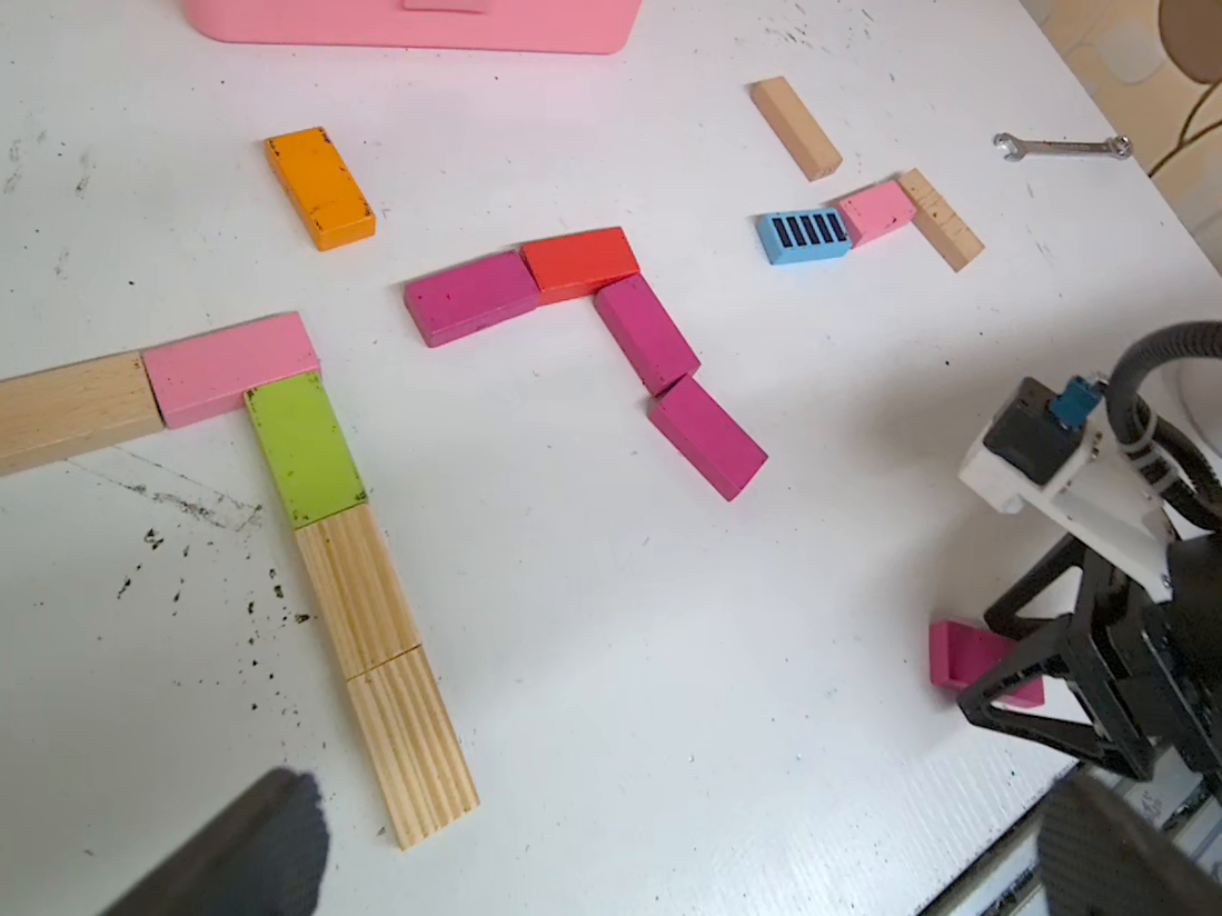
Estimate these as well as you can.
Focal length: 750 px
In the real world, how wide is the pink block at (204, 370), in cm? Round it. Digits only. 3
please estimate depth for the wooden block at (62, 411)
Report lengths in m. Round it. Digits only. 0.28
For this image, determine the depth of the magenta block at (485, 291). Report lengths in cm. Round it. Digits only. 37
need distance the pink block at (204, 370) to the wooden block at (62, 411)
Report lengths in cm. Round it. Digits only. 5
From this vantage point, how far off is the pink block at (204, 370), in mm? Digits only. 303
